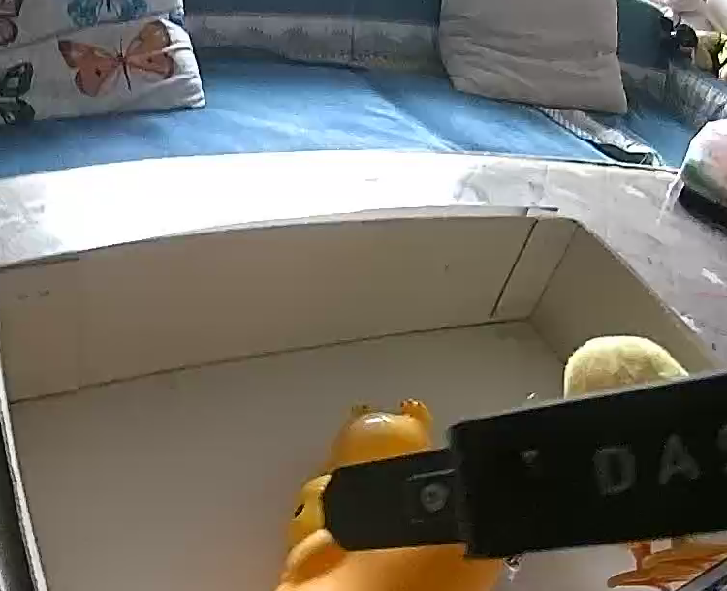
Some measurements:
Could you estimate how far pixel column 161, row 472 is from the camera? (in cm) Depth: 25.3 centimeters.
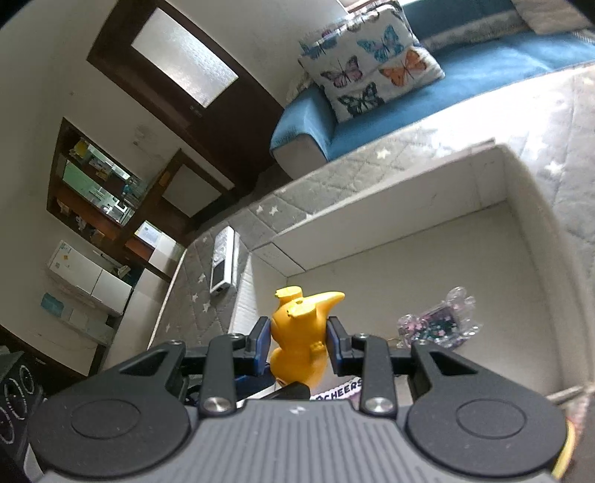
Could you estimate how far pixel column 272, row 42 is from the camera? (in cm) Depth: 134.2 centimeters.
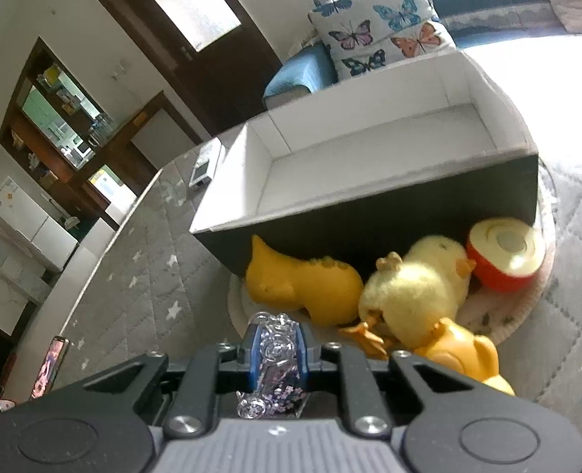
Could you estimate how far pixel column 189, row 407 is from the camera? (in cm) Depth: 5.8 centimeters.
